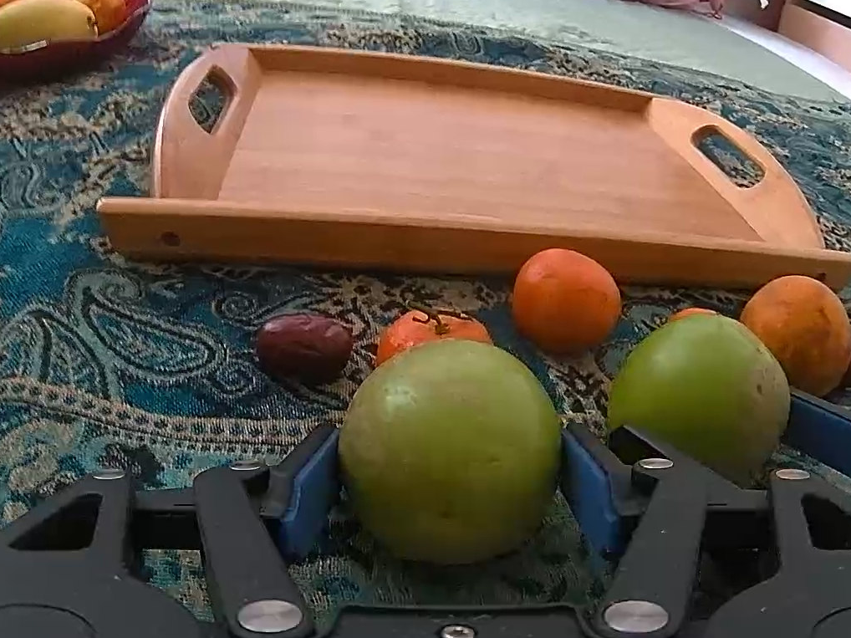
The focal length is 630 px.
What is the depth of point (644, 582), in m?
0.067
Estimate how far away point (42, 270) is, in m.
0.205
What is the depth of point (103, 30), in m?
0.439
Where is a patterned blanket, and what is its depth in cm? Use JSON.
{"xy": [2, 293], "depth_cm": 19.4}
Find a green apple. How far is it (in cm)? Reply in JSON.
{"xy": [449, 451], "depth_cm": 12.9}
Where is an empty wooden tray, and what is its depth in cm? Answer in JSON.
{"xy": [451, 165], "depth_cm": 33.5}
